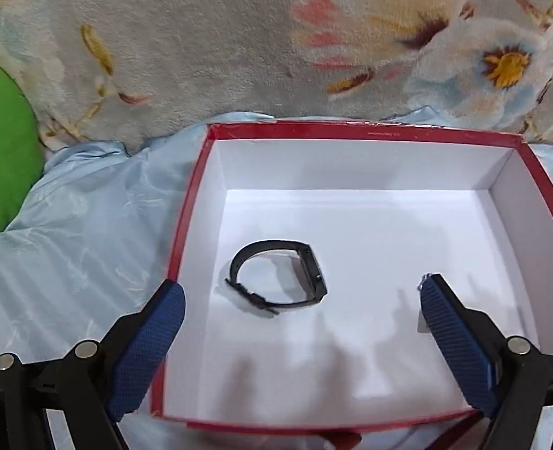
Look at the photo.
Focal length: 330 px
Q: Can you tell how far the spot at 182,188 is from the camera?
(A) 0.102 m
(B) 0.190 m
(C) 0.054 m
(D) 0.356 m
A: (D)
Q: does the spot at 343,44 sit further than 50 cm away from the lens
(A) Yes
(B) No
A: (B)
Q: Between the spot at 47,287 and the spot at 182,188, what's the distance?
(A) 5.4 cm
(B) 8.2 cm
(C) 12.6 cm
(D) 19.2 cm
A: (D)
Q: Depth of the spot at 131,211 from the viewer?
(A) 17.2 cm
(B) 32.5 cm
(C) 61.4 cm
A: (B)
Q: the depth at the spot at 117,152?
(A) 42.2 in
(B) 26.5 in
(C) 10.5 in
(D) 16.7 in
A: (D)
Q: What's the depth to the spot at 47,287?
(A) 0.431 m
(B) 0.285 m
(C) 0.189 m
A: (B)
